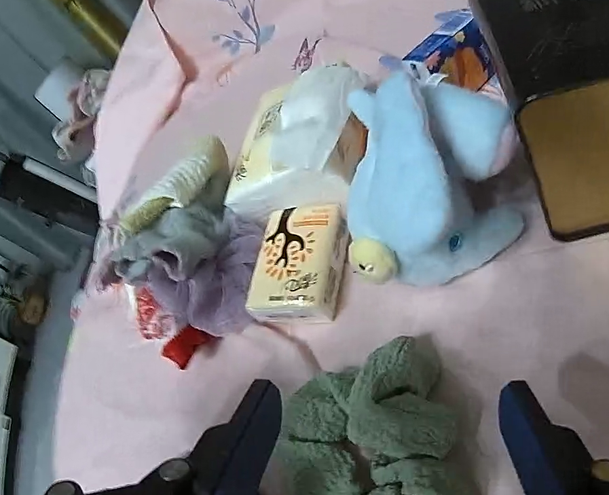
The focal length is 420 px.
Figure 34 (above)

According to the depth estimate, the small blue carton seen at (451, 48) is 23.5 cm from the camera.
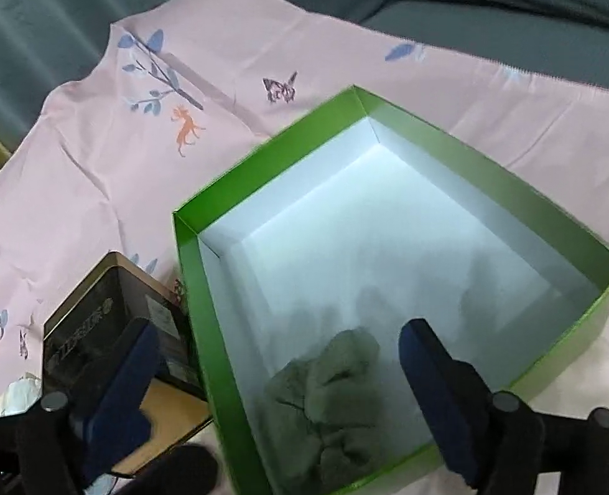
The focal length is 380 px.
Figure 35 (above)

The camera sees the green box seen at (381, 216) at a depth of 30.8 cm.
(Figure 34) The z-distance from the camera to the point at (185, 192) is 30.5 cm.
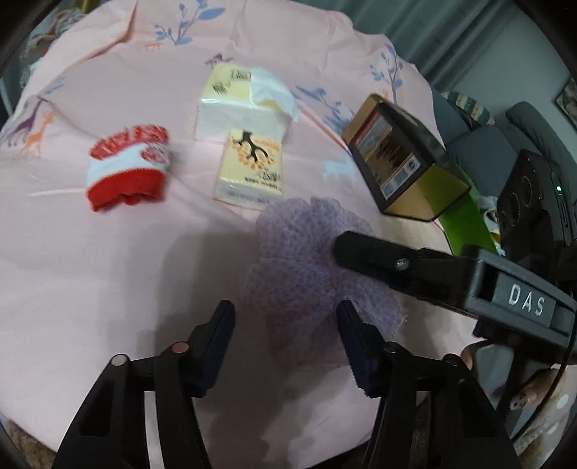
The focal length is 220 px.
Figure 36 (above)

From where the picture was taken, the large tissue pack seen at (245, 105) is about 16.6 cm away.
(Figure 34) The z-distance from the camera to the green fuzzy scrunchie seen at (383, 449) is 14.4 cm.
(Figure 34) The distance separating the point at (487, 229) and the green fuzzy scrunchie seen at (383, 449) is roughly 11.1 cm.
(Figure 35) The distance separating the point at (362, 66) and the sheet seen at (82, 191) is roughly 49.7 cm.
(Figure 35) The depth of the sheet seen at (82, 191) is 57.5 cm.
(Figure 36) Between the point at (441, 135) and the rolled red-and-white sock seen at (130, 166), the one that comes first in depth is the rolled red-and-white sock seen at (130, 166).
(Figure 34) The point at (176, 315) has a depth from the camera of 26.0 cm.
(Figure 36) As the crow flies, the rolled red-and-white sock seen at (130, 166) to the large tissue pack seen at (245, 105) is 11.3 cm.
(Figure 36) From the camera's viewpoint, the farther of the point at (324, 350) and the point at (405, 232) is the point at (405, 232).
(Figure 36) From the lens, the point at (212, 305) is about 12.6 cm away.
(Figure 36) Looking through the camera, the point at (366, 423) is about 12.1 cm away.
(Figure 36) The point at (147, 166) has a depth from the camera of 11.3 cm.
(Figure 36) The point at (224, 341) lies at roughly 9.1 cm from the camera.
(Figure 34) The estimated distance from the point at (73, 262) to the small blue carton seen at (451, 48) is 218.0 cm.
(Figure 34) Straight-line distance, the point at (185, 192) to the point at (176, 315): 9.5 cm.
